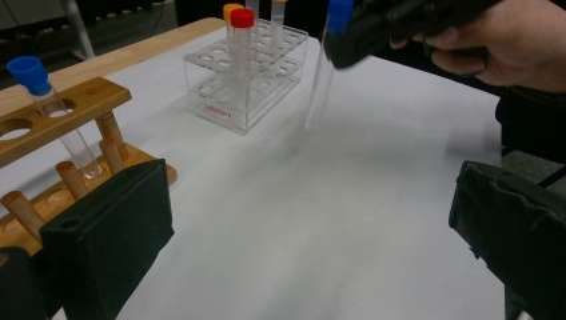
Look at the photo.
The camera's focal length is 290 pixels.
Input: Could you tell me the width of the blue cap at (24, 67)?
Output: 0.016m
Input: the wooden rack vs the blue cap at (24, 67), which is further away
Output: the wooden rack
